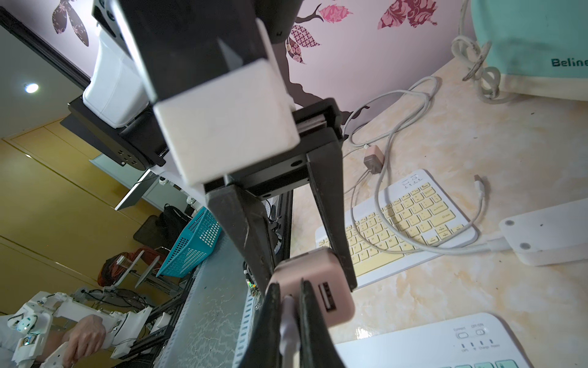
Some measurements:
Between point (441, 273) and the brownish charger near (374, 161), the one closer to the camera is point (441, 273).
Between point (480, 17) and point (428, 44), the one closer to the camera is point (480, 17).
Between point (419, 234) and point (480, 308), the one closer to the camera is point (480, 308).
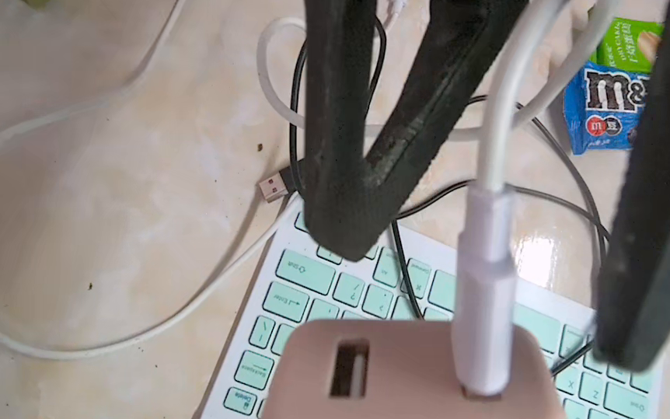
Between the pink charger block near (408, 418) and point (209, 317), the one closer to the camera is the pink charger block near (408, 418).
Between point (660, 396) and point (57, 403), the one closer to the camera is point (57, 403).
Between point (609, 117) and point (389, 185), the one closer to the camera is point (389, 185).
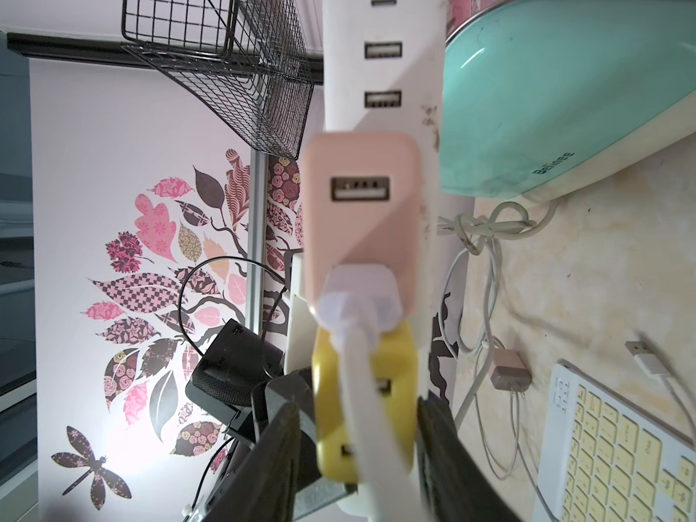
Between point (252, 362) and the yellow charger near (398, 384), the one closer to the camera is the yellow charger near (398, 384).
Between point (217, 428) and point (360, 122), the one closer to the camera is point (360, 122).
Between point (490, 460) and point (680, 472), the one closer to the camera is point (680, 472).
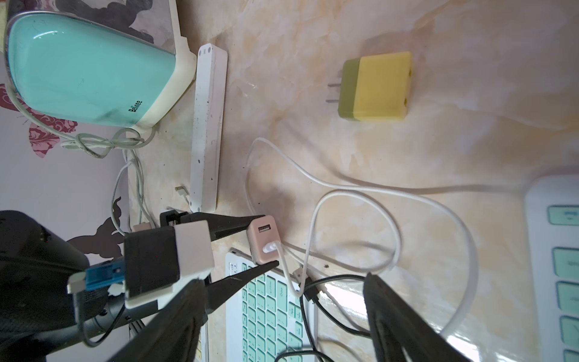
Between point (296, 110) and the bench near (438, 141), the one closer to the camera is the bench near (438, 141).
Between point (412, 75) and point (324, 138), the one closer to the camera is point (412, 75).
Between point (407, 164) and point (295, 75), the one closer to the camera is point (407, 164).
